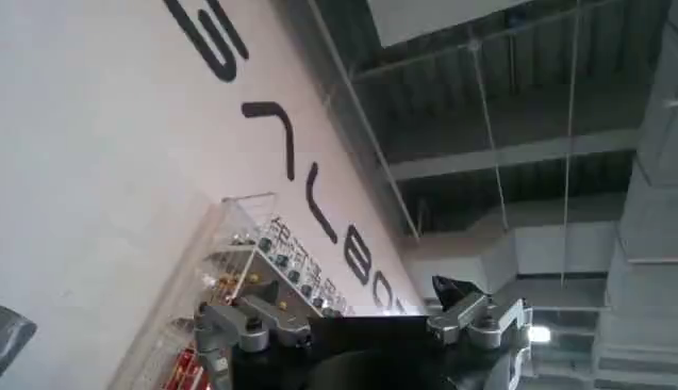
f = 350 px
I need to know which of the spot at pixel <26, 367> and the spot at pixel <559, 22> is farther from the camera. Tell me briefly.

The spot at pixel <559, 22> is more distant.

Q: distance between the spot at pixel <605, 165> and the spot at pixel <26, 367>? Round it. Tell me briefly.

Around 1.9 m.

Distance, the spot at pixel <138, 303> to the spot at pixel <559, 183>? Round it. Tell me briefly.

I get 1.8 m.

